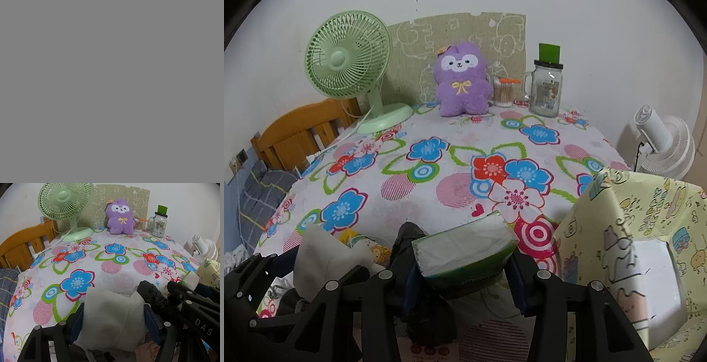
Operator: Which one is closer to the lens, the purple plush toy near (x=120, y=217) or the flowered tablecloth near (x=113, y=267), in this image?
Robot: The flowered tablecloth.
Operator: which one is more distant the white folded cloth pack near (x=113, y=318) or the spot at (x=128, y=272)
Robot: The spot at (x=128, y=272).
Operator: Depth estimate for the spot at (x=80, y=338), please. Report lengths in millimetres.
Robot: 85 millimetres.
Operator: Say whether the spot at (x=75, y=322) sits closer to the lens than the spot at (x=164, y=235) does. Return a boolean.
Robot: True
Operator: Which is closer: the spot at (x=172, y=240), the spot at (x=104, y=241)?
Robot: The spot at (x=104, y=241).
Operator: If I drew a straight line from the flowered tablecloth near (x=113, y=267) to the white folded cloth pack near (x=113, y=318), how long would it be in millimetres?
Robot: 160 millimetres.
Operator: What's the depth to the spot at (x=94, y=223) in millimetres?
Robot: 515 millimetres.
